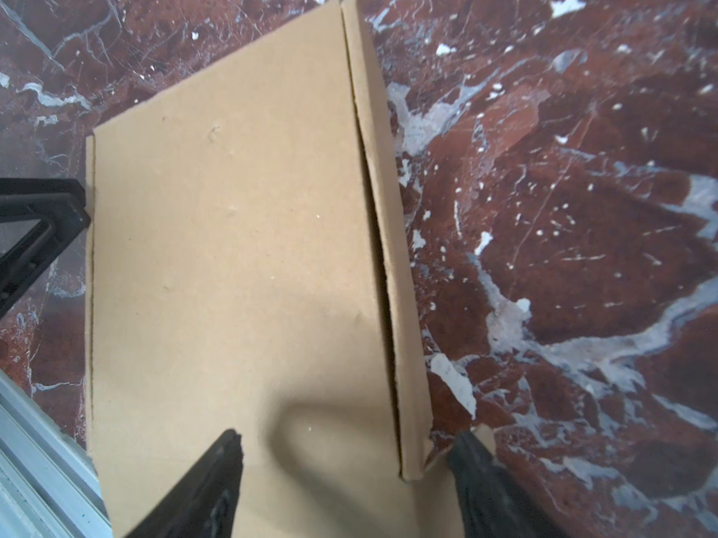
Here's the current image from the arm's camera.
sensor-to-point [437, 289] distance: 14 centimeters.
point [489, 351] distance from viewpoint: 13 centimeters.
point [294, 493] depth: 11 centimeters.
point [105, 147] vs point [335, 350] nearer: Point [335, 350].
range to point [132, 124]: 14 centimeters.
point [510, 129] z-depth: 14 centimeters.
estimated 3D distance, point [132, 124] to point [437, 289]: 16 centimeters.
